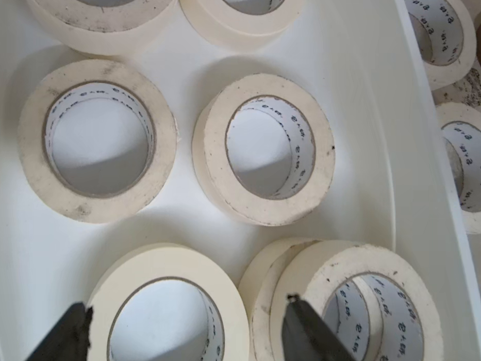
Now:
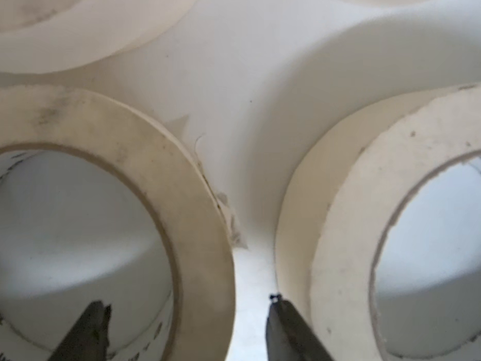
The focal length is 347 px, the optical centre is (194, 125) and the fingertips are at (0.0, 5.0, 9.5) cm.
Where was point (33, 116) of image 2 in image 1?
[101, 70]
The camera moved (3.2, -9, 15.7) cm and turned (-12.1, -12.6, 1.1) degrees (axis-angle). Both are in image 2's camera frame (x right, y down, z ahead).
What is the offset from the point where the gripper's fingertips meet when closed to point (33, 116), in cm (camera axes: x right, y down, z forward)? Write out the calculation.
Same point in image 1: (101, 70)
Lens distortion: small
With the camera's turn undone = (101, 70) rotated by (12.1, 12.6, -1.1) degrees = (175, -5)
Shift in x = 175 − 33 = 142 px
Pixels from centre = 175 − 194 = -19 px
Depth = (focal length × move right − pixels from centre × move ahead) / shift = (347 × 3.2 − (-19) × 15.7) / 142 = (1110.4 − (-298.3)) / 142 = 1408.7 / 142 = 9.9 cm
Right of the camera = (x − centre x) × depth / focal length = (33 − 194) × 9.9 / 347 = -4.6 cm
Down from the camera = (y − centre y) × depth / focal length = (116 − 125) × 9.9 / 347 = -0.3 cm
Offset = (right, down, depth) − fingertips = (-4.6, -0.3, 9.9) − (0.0, 5.0, 9.5) = (-4.6, -5.3, 0.4) cm
Is that point where the fingertips would close? no
